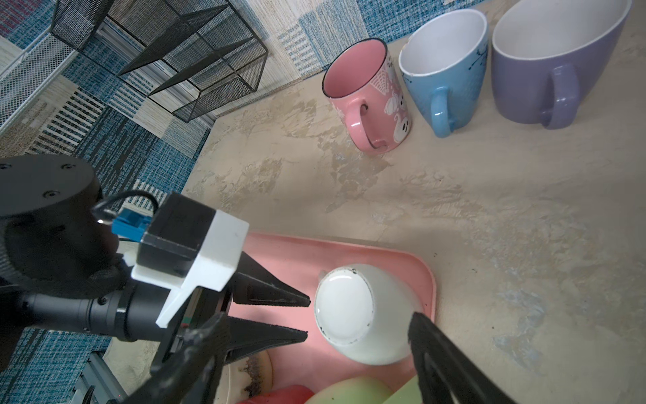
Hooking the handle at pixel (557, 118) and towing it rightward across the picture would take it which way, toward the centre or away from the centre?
away from the centre

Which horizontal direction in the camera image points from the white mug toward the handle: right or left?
right

